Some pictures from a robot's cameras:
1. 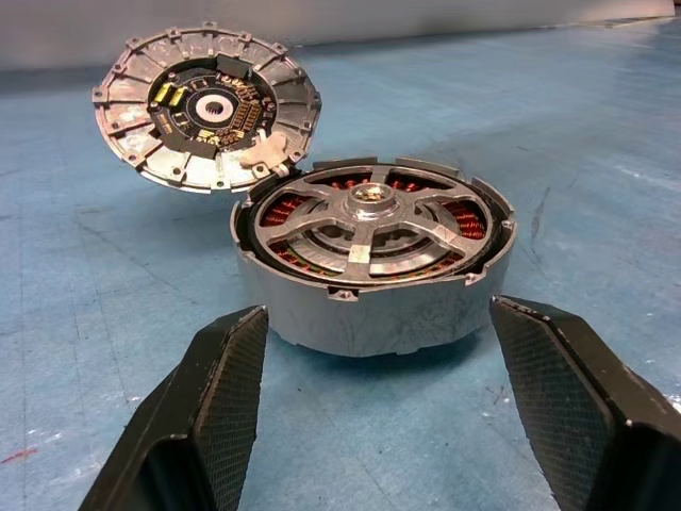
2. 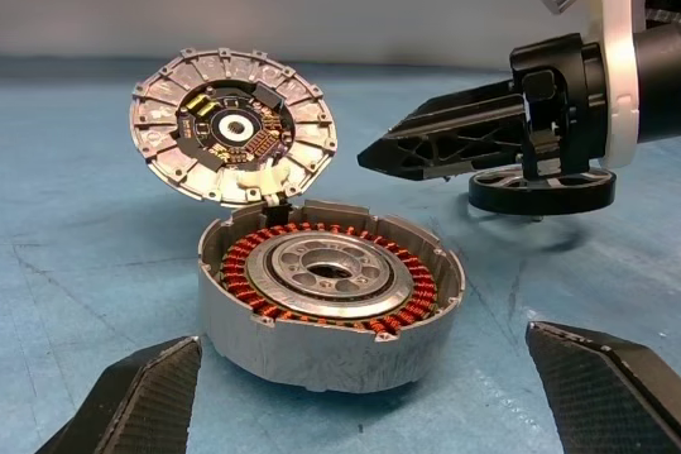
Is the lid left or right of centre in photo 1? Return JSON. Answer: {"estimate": "left"}
